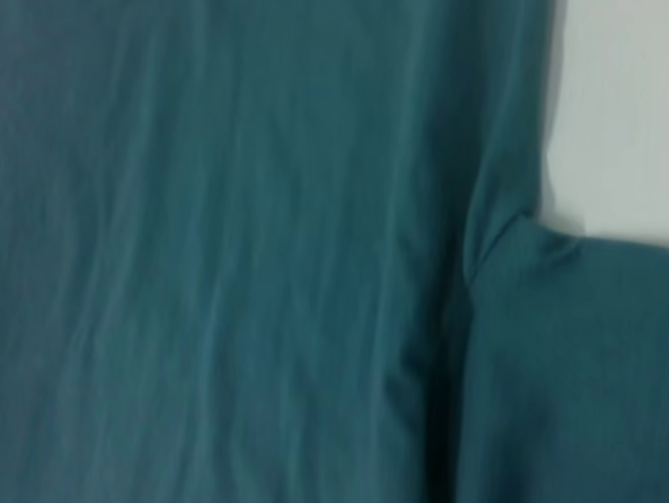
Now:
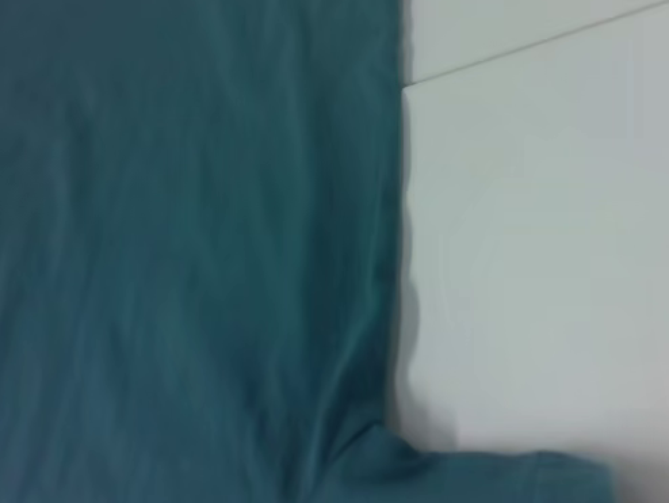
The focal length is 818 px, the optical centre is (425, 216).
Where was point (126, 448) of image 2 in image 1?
[303, 229]
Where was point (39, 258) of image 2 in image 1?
[188, 57]
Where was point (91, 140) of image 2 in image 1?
out of view
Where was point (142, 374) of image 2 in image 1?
[309, 159]
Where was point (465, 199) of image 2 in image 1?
out of view
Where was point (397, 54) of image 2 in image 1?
out of view
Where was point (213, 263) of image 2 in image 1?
[367, 40]
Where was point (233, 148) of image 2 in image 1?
out of view
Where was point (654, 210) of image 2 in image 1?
out of view
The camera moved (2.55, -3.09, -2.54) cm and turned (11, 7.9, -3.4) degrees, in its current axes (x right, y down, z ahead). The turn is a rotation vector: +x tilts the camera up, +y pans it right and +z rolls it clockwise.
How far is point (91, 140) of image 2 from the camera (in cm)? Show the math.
Same point in image 1: out of view, so can't triangulate
Depth ≈ 46.0 cm
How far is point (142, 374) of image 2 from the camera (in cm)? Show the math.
Same point in image 1: (309, 159)
Lens distortion: small
With the camera's turn undone = (309, 159) rotated by (-11, -7.9, 3.4) degrees = (189, 307)
Parallax in y = 307 - 374 = -67 px
Pixels from centre = 307 - 216 = 91 px
Depth = (focal length × move down - pixels from centre × move ahead) / parallax = (818 × (-3.09) - 91 × (-2.54)) / (-67) = (-2527.62 - (-231.14)) / (-67) = -2296.48 / (-67) = 34.3 cm
